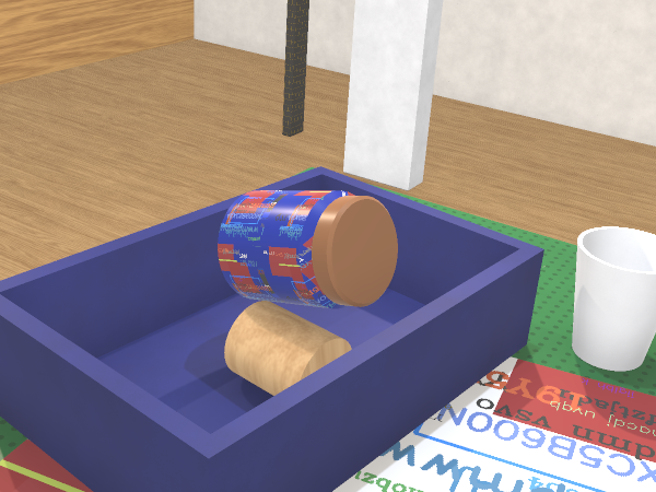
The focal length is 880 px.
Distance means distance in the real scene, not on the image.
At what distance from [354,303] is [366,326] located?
0.128 metres

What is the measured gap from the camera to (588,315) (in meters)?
0.590

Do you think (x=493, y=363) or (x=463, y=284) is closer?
(x=463, y=284)

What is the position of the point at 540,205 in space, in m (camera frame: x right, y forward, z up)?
(0.626, 2.594, 0.121)

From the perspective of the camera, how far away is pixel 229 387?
0.551 metres

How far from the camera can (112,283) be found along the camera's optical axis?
1.837 ft

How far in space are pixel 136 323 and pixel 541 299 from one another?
1.015ft

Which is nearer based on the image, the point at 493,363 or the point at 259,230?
the point at 259,230

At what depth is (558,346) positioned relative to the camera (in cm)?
62.4

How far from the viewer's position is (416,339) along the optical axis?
49.2 cm

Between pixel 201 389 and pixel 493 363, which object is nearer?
pixel 201 389

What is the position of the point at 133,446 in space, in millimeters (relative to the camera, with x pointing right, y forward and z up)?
(-93, 422, -96)

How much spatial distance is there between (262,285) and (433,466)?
14.3cm

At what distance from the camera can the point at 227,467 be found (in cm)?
39.5

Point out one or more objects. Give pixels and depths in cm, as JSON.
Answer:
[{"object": "cup", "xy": [621, 295], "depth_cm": 56.7}, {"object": "jar", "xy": [308, 247], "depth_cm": 49.3}, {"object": "cylinder", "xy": [279, 347], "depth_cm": 51.7}]

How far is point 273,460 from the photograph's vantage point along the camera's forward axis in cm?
42.2

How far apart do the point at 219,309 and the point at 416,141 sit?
1.994m

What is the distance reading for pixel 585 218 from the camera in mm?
2526
